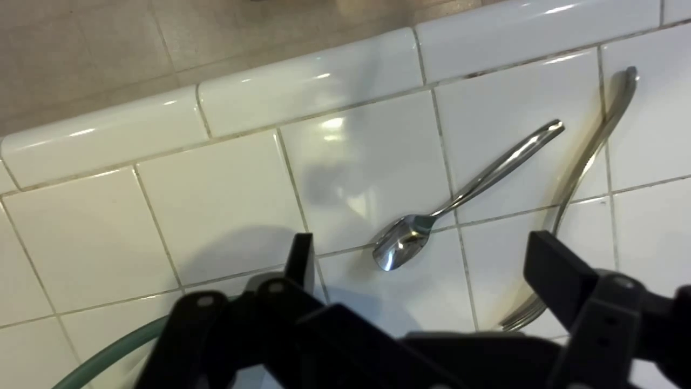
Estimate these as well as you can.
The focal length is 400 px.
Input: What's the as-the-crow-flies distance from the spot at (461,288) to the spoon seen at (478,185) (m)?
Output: 0.085
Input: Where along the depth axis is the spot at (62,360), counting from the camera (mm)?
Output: 345
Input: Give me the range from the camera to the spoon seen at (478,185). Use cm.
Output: 29.1
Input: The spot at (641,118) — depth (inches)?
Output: 10.9
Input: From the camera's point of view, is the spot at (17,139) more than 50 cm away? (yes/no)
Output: no
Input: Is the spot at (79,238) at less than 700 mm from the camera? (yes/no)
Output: yes
